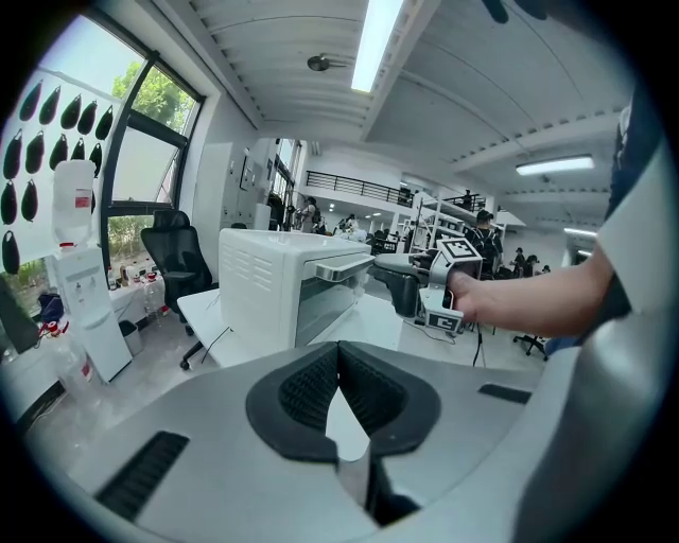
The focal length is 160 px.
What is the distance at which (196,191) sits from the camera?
1.349m

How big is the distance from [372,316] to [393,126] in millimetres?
2933

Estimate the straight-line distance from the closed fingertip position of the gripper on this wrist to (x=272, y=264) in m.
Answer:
0.195

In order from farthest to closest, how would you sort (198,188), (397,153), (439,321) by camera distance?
(397,153), (198,188), (439,321)

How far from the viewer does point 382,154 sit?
2558 mm

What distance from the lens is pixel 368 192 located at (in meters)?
4.864

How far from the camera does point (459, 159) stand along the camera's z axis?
233.1 centimetres

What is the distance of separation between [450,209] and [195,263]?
353.4 cm

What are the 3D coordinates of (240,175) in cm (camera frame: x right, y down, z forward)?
(-118.5, -111.1, 159.9)

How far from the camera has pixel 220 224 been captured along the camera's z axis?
4.803ft

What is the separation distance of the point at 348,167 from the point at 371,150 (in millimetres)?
2743

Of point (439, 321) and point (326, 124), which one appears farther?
point (326, 124)

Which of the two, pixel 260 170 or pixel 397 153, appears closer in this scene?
pixel 260 170

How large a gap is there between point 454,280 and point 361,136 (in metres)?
3.128

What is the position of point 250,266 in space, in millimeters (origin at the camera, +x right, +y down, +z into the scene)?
(-167, -1, 283)

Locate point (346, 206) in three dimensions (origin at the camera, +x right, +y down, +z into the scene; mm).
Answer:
(263, -2043, 5139)

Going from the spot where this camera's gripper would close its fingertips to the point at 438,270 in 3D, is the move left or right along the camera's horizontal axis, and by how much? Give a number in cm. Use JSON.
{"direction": "right", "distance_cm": 14.7}

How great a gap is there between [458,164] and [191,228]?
4291mm

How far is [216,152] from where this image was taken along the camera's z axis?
4.186ft

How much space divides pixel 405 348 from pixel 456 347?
75.1 cm

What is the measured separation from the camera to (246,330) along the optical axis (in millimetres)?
330

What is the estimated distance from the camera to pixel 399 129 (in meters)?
2.057

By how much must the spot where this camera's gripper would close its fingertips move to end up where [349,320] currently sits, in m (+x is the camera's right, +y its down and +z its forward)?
(0.032, 0.140, 0.448)

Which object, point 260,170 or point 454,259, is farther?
point 260,170

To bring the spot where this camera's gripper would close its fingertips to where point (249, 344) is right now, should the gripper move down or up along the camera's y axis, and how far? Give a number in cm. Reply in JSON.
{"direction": "down", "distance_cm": 13.3}

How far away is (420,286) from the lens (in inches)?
10.42

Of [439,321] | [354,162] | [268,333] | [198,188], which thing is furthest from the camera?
[354,162]
